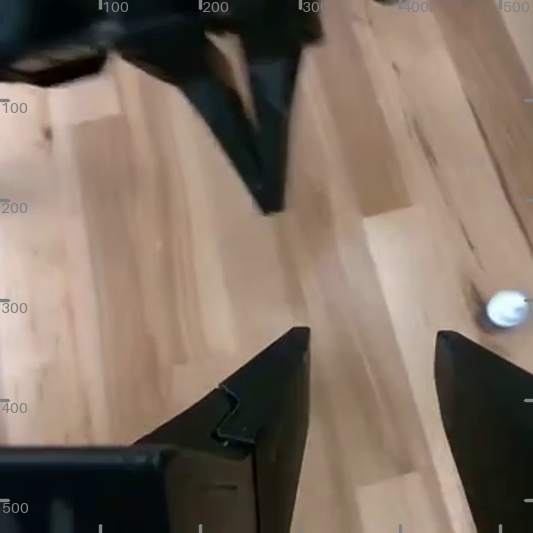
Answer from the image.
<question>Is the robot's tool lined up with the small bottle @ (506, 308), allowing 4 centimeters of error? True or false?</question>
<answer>false</answer>
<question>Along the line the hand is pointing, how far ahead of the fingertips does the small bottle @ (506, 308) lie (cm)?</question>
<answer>11.1</answer>
